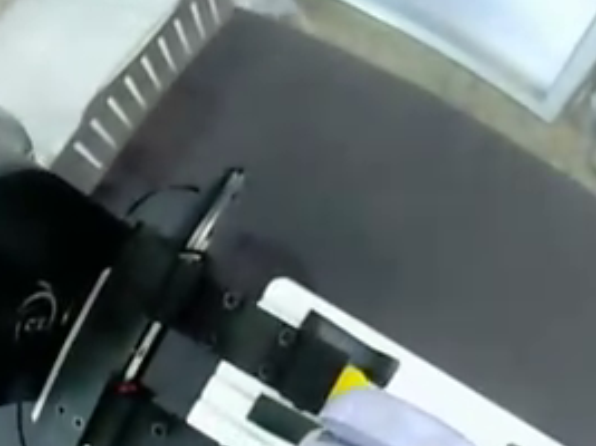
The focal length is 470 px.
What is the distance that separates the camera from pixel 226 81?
374 mm

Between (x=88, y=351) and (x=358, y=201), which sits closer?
(x=88, y=351)

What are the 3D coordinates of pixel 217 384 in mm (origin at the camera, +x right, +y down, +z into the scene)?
(-54, 104, 295)

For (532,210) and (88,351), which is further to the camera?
(532,210)

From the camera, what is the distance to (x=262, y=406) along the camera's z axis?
268 mm

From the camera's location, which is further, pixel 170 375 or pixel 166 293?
pixel 170 375

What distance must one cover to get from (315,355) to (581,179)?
1197 millimetres

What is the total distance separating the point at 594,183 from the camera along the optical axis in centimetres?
105.8

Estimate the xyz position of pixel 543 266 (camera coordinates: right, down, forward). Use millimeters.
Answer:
(174, 25, 304)

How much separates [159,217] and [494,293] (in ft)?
0.786

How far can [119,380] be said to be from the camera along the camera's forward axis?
0.132 m

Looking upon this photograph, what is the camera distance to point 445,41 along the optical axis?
4.064ft

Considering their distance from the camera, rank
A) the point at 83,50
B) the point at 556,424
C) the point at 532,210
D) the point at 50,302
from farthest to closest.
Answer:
the point at 83,50 → the point at 532,210 → the point at 556,424 → the point at 50,302

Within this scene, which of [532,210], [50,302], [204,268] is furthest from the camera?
[532,210]

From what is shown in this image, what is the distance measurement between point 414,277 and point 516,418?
0.118 metres

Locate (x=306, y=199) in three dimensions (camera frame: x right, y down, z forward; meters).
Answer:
(0.006, -0.017, 0.335)

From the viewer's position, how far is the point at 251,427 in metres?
0.284

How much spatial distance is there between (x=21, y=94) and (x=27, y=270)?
39.6 centimetres

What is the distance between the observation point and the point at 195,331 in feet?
0.465

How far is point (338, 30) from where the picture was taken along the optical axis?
51.34 inches

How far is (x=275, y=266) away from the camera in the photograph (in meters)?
0.322

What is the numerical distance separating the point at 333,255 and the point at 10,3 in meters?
0.511

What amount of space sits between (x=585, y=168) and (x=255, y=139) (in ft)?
3.513
